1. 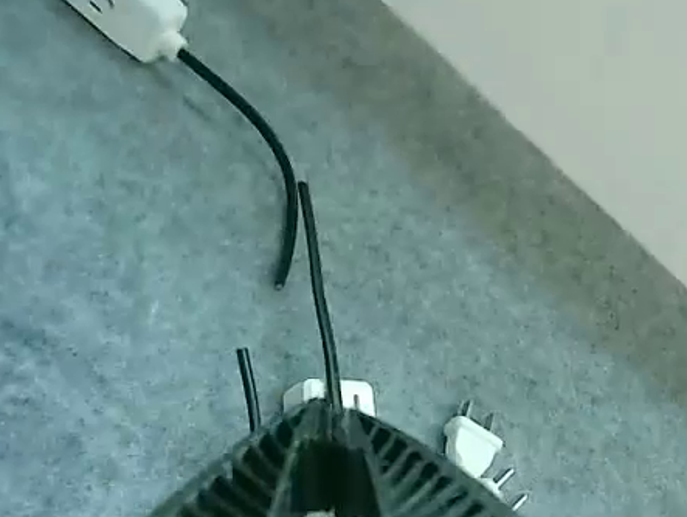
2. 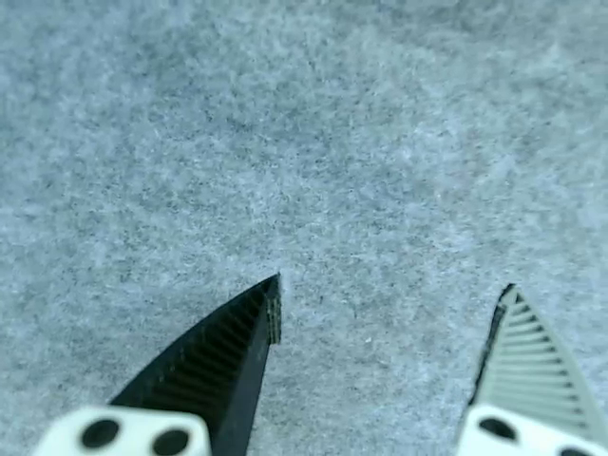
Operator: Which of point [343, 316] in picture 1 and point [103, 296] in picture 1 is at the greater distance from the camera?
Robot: Point [343, 316] in picture 1, it's more distant.
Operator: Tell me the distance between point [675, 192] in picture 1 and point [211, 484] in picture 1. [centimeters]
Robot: I'd say 39.0 cm.
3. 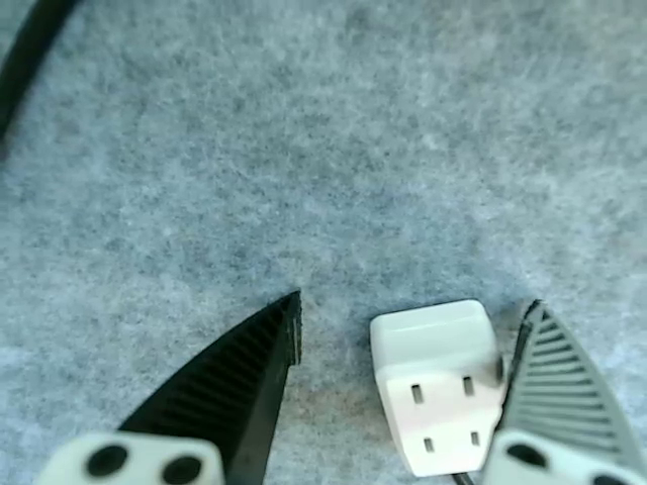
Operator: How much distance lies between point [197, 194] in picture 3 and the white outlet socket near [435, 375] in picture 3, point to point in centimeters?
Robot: Estimated: 6.9 cm.
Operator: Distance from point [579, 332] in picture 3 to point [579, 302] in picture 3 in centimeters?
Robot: Around 1.0 cm.
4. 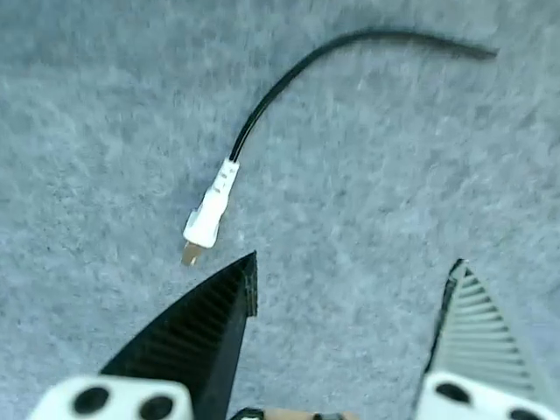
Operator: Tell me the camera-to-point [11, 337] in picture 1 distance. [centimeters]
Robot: It's about 23.3 cm away.
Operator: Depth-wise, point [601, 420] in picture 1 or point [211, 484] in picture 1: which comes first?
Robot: It's point [211, 484] in picture 1.
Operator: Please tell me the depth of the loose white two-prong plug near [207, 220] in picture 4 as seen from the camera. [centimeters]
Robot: The loose white two-prong plug near [207, 220] in picture 4 sits about 17.0 cm away.
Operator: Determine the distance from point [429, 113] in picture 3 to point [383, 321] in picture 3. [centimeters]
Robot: About 5.2 cm.
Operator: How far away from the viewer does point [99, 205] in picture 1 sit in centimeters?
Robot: That's 26.9 cm.
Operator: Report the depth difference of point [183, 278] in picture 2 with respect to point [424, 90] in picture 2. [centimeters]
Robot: 2.9 cm behind.
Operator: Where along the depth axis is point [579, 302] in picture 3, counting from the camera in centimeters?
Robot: I'd estimate 11.9 cm.
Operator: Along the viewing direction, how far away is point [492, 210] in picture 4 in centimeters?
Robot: The depth is 18.6 cm.
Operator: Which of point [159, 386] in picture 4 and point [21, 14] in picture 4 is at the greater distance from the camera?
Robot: Farther: point [21, 14] in picture 4
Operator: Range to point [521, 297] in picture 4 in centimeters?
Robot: 21.0 cm.
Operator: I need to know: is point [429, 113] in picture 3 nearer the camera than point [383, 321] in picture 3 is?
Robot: yes
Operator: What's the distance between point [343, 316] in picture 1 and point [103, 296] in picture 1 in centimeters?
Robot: Around 9.6 cm, point to point.
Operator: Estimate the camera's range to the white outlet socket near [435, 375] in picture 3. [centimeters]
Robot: Somewhere near 10.5 cm.
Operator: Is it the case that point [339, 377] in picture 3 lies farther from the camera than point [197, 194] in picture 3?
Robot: yes
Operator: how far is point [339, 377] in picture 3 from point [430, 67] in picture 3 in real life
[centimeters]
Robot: Just about 8.7 cm.
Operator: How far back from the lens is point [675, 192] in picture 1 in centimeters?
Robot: Close to 41.2 cm.
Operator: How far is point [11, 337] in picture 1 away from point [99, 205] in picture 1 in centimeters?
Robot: It's about 6.0 cm.
